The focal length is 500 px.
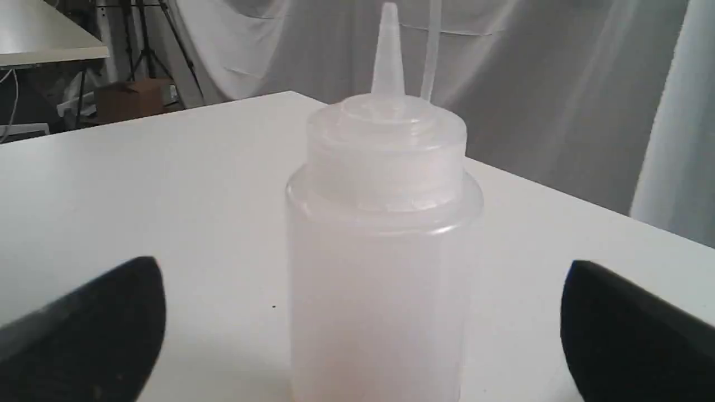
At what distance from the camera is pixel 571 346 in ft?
0.348

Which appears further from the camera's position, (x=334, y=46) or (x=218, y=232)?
(x=334, y=46)

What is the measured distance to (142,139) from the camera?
59.4 cm

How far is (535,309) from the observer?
0.355m

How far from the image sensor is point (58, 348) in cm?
7.6

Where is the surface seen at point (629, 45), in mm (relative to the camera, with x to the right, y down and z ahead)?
(563, -300, 1048)

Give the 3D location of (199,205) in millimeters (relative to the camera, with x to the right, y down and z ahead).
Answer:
(-147, 15, 460)

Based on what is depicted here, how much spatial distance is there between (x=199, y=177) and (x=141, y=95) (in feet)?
6.864

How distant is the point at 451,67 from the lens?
4.480 ft

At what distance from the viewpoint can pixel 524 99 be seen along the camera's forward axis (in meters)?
1.244

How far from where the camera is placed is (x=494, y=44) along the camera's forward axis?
126.5cm

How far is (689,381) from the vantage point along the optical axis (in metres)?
0.076

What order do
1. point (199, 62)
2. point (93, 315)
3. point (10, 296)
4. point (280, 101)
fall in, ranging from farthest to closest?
point (199, 62)
point (280, 101)
point (10, 296)
point (93, 315)

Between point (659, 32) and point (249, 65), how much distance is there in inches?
56.19

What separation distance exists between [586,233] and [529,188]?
0.313ft

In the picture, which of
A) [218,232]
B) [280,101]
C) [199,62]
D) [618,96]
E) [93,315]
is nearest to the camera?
[93,315]

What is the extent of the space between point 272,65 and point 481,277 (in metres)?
1.651

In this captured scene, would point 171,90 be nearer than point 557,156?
No

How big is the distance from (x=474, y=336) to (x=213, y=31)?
1.948 m

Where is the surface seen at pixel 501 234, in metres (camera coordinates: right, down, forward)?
(0.128, 0.041, 0.452)

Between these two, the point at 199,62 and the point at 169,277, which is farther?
the point at 199,62

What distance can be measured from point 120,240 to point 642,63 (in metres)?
1.048

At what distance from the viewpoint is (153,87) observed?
2443 millimetres
